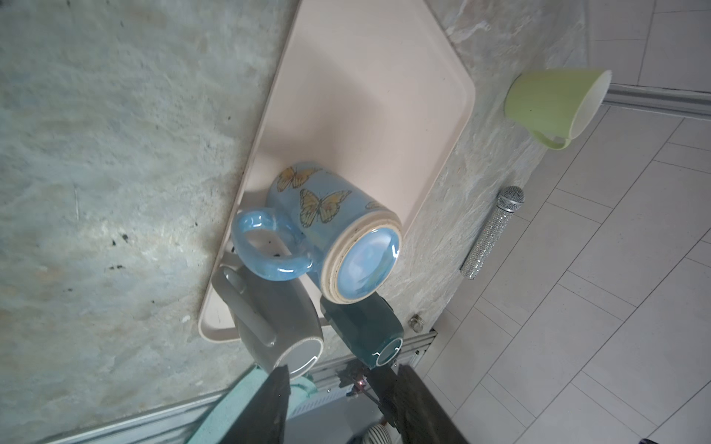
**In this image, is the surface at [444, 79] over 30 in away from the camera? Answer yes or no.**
no

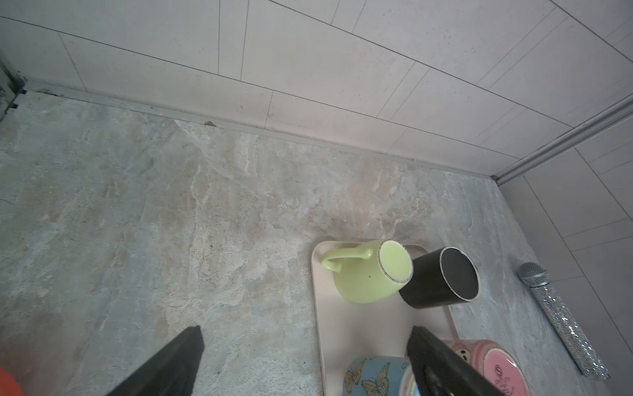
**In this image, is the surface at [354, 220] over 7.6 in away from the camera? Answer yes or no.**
yes

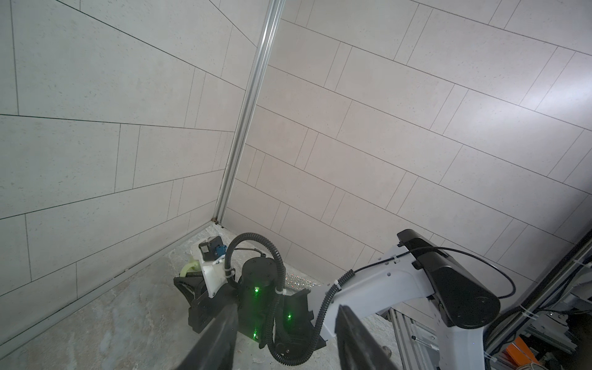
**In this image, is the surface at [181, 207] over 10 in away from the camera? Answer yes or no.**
yes

